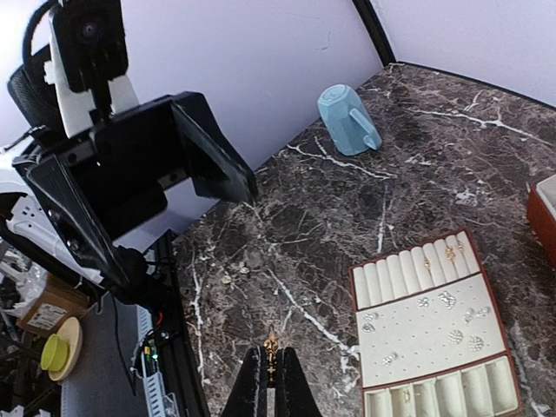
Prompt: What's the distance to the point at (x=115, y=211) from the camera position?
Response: The point at (x=115, y=211) sits about 6.5 inches away.

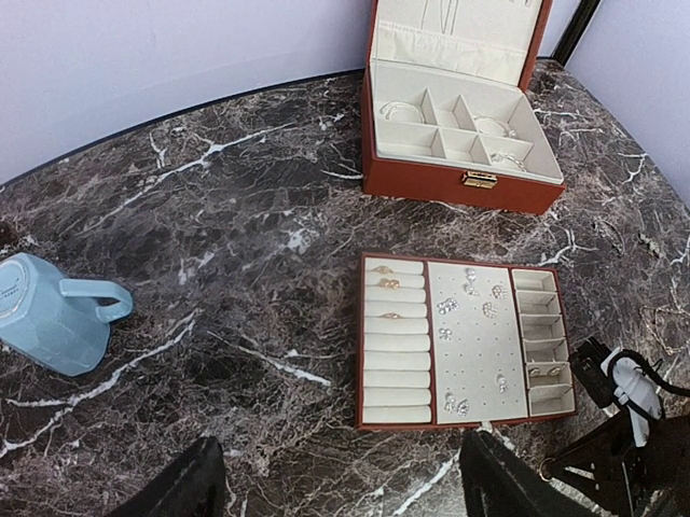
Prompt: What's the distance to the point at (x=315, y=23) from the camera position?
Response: The point at (x=315, y=23) sits about 17.1 inches away.

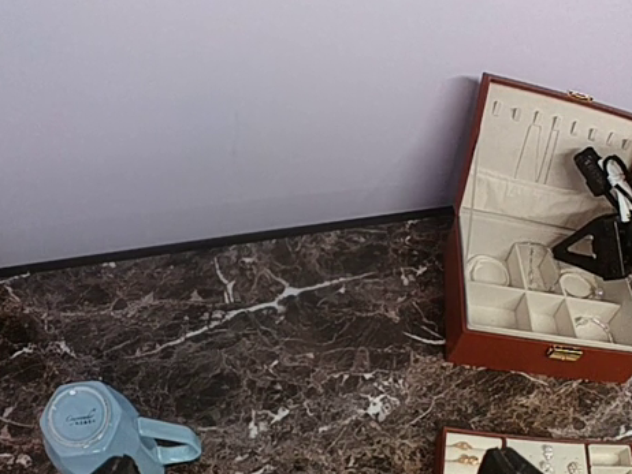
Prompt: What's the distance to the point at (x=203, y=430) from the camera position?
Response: The point at (x=203, y=430) sits about 15.3 inches away.

